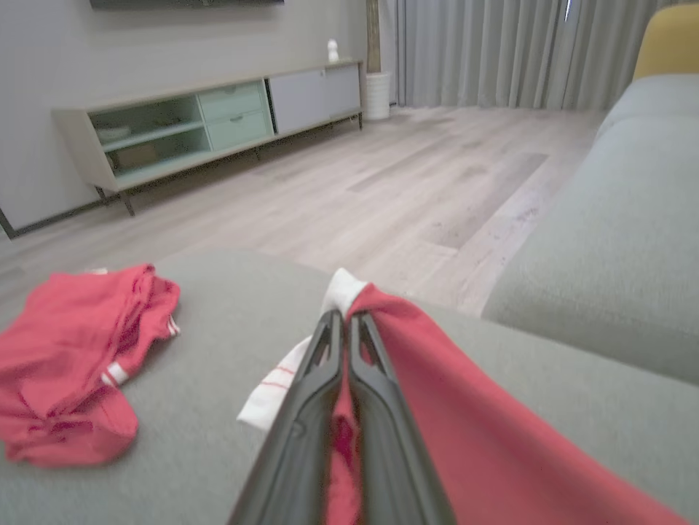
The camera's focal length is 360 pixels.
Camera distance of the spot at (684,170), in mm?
Its depth is about 648 millimeters.
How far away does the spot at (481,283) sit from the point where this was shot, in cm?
The spot at (481,283) sits about 103.3 centimeters away.
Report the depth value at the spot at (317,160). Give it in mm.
It's 2336 millimeters away.
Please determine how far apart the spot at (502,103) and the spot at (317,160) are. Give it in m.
My estimate is 1.914 meters.
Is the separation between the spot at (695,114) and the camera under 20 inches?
no
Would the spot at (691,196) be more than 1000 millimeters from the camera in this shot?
no
